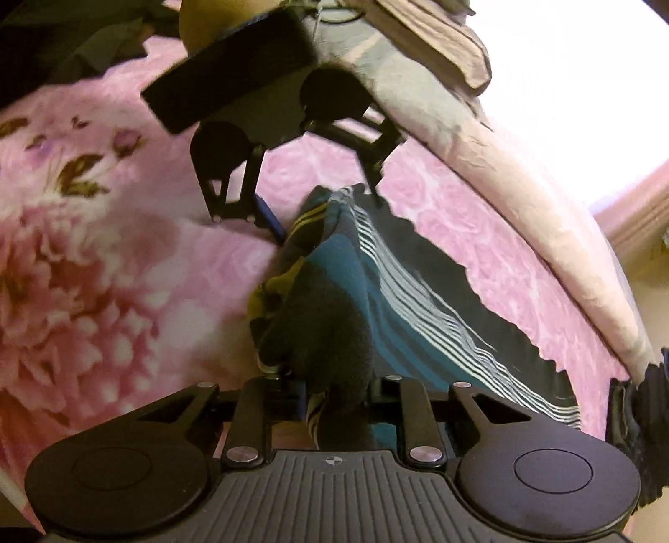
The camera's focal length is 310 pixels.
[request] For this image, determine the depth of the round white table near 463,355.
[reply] I don't see a round white table.
[request] Tell me how far it is between point 508,183 and the pink floral bedspread near 105,251.
[reply] Approximately 60.4 centimetres.
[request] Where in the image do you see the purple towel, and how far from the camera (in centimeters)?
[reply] I don't see a purple towel.
[request] Determine whether point 103,439 or point 561,89 is closer to the camera.
[reply] Point 103,439, by the look of it.
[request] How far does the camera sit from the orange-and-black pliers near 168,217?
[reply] I can't spot any orange-and-black pliers.
